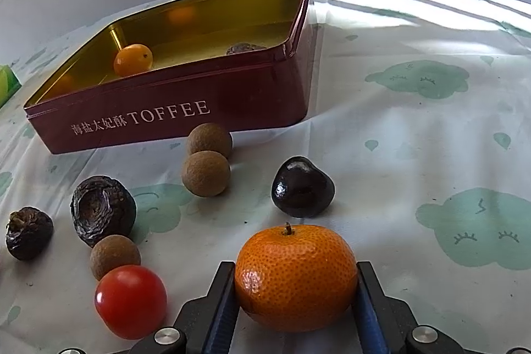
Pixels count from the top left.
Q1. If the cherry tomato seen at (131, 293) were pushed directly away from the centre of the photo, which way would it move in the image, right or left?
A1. Left.

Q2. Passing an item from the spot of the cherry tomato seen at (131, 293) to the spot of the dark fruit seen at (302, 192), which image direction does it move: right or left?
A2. Right.

